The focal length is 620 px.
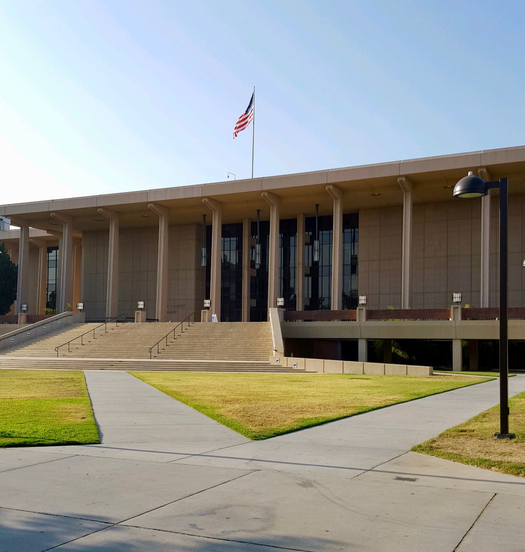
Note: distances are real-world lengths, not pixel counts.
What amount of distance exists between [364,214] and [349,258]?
4231 mm

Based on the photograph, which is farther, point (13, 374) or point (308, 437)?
point (13, 374)

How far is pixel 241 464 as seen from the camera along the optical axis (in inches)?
316

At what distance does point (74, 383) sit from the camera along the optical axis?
22.0 metres

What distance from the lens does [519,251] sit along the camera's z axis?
4809cm

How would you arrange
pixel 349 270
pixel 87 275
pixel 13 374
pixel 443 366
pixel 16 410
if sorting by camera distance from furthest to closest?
1. pixel 87 275
2. pixel 349 270
3. pixel 443 366
4. pixel 13 374
5. pixel 16 410

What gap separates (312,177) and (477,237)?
570 inches

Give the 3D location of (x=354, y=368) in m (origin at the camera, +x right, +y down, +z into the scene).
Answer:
(4.51, 4.53, 30.16)

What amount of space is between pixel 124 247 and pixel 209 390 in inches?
1958

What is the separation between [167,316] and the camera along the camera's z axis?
61.3m

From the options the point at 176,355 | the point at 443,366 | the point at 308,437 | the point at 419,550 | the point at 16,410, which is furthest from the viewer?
the point at 443,366

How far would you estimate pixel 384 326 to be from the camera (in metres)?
40.9

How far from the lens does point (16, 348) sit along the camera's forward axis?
45.9m

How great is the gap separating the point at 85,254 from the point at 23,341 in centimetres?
2084

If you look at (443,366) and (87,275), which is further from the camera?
(87,275)

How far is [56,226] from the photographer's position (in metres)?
64.4

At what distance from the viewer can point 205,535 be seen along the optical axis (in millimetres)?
5234

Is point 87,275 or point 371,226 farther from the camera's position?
point 87,275

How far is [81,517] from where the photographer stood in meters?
5.73

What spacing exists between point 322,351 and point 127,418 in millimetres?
36381

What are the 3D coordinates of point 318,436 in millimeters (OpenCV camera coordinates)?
(930, 2681, 10352)

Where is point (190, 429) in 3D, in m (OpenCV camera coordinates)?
(-1.29, 2.76, 11.14)

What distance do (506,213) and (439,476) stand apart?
4.71 metres
